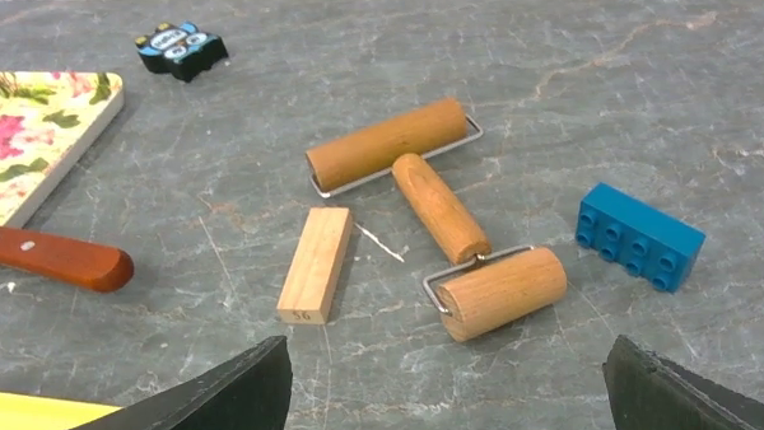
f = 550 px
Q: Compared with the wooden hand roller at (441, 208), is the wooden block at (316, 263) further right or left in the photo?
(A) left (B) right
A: (A) left
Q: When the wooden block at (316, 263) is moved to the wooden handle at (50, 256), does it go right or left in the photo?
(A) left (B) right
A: (A) left
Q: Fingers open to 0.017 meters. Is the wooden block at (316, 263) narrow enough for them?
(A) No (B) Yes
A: (A) No
